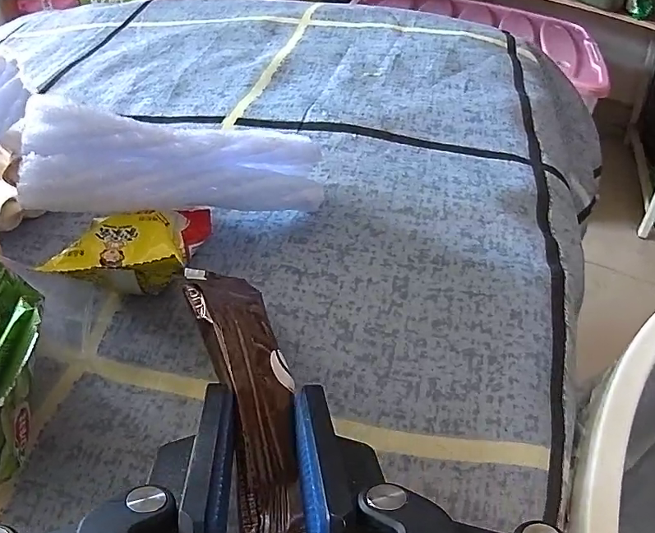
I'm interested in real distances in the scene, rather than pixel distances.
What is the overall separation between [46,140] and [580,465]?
0.195 metres

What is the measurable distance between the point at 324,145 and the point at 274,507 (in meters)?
0.174

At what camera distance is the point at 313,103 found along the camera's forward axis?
270 millimetres

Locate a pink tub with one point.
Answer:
(509, 28)

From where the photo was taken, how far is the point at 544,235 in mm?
197

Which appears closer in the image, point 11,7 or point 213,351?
point 213,351

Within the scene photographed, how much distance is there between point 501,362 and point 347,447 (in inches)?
3.02

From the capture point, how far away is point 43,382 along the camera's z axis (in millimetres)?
150

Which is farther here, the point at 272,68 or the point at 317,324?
the point at 272,68

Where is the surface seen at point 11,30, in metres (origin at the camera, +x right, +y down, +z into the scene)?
(-0.336, -0.265, 0.433)

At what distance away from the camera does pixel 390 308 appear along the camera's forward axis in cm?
16.9

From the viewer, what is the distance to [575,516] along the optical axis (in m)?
0.121

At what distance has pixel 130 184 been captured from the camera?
6.20 inches

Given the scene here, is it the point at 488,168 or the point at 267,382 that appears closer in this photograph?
the point at 267,382

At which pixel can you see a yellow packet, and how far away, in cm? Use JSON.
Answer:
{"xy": [123, 250], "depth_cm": 15.7}

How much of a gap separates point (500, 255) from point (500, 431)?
0.073 m

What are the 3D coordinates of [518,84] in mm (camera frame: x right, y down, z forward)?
(126, -117, 298)

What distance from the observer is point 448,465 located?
5.19 inches

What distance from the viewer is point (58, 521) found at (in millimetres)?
115
